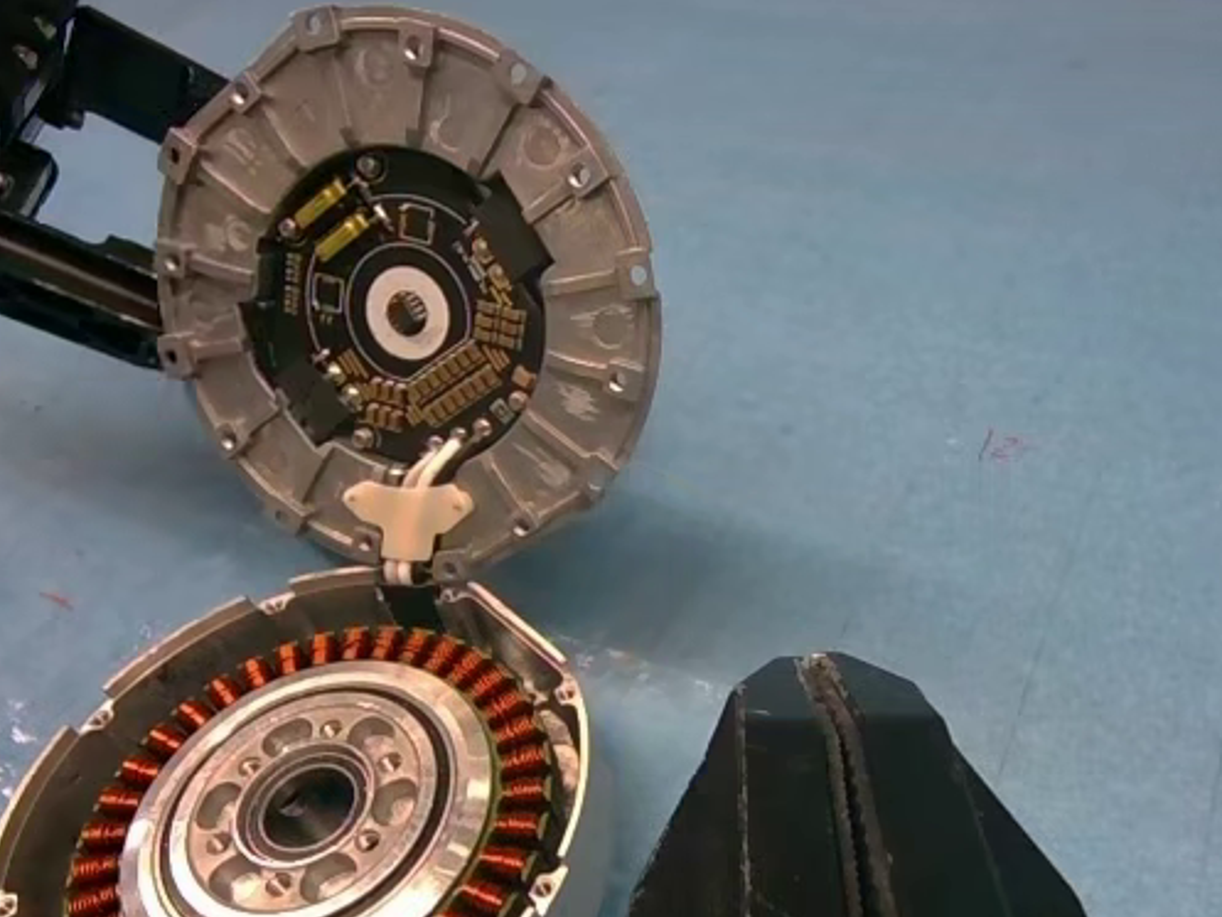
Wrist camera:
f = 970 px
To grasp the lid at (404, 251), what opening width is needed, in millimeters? That'd be about 87 millimeters.
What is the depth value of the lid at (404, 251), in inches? The depth is 6.6 inches.
